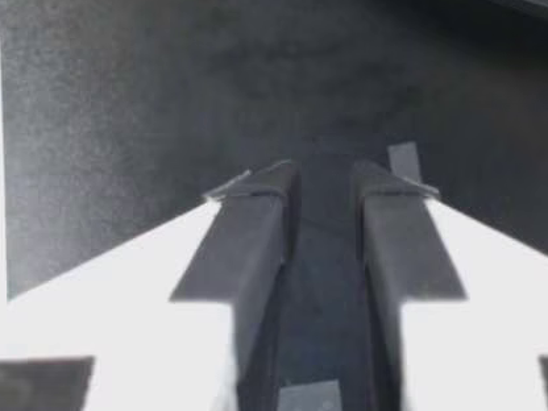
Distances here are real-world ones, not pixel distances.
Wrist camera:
distance the point at (79, 219) to the point at (341, 52): 11.6 centimeters.
depth at the point at (341, 52): 31.5 centimeters.
distance from camera to the point at (152, 185): 31.3 centimeters.
d(the point at (154, 13), the point at (8, 52)): 5.9 centimeters.
